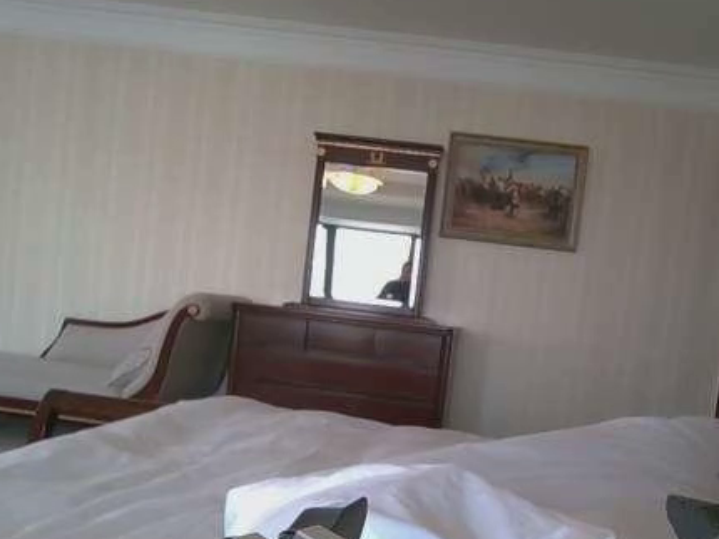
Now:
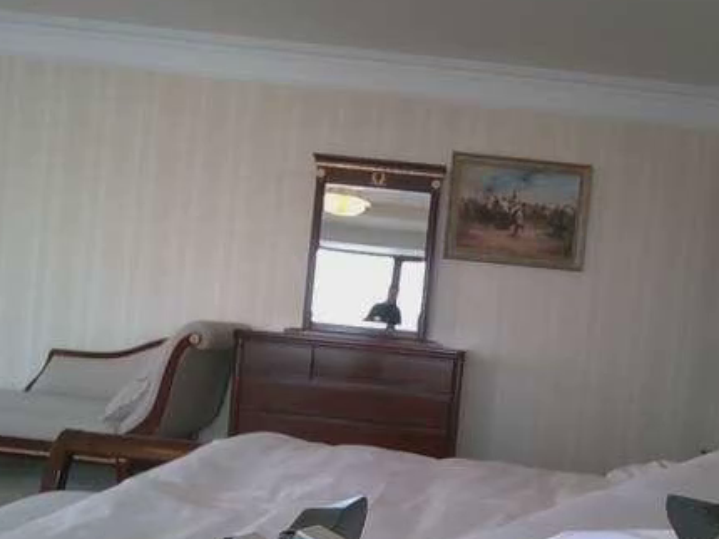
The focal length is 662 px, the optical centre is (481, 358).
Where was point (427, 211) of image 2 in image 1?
[424, 190]
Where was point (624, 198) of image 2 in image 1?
[620, 179]
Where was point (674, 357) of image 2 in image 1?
[666, 339]
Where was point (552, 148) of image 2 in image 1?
[549, 128]
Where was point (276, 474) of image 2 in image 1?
[227, 432]
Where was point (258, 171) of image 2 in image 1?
[261, 149]
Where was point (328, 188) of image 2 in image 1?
[329, 166]
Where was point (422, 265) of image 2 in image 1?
[418, 243]
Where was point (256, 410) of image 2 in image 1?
[252, 380]
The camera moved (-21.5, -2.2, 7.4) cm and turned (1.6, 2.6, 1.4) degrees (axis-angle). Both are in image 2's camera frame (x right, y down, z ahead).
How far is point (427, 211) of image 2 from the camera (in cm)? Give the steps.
In image 1: (424, 190)
Lens distortion: small
Without the rotation = (424, 190) rotated by (-1.6, -2.6, -1.4) degrees = (390, 211)
Disparity in x = 390 - 427 = -37 px
Pixels from centre = 390 - 481 = -91 px
Depth = (focal length * move right - pixels from centre * move ahead) / disparity = (662 * (-21.5) - (-91) * 7.4) / (-37) = (-14233 - (-673.4)) / (-37) = -13559.6 / (-37) = 366.5 cm
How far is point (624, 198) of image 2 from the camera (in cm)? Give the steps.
In image 1: (620, 179)
Lens distortion: small
Without the rotation = (620, 179) rotated by (-1.6, -2.6, -1.4) degrees = (584, 197)
Disparity in x = 584 - 624 = -40 px
Pixels from centre = 584 - 481 = 103 px
Depth = (focal length * move right - pixels from centre * move ahead) / disparity = (662 * (-21.5) - 103 * 7.4) / (-40) = (-14233 - 762.2) / (-40) = -14995.2 / (-40) = 374.9 cm
